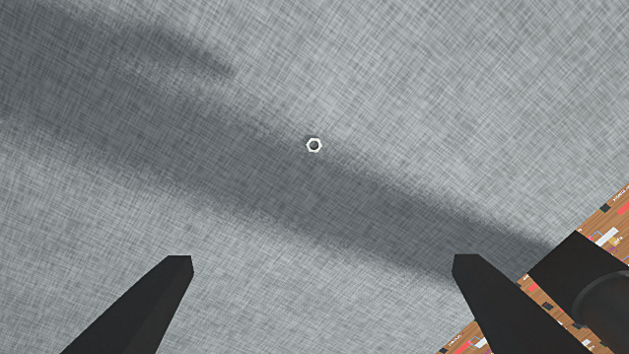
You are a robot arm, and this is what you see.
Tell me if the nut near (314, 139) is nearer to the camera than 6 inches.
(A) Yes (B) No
B

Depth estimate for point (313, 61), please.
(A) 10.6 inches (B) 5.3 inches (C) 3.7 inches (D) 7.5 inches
A

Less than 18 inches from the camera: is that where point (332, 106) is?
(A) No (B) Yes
B

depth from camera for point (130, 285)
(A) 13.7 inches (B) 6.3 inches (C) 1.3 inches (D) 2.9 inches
A

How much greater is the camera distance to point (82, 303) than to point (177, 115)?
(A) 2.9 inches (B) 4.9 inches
A

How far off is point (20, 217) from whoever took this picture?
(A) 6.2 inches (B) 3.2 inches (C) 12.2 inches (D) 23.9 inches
C

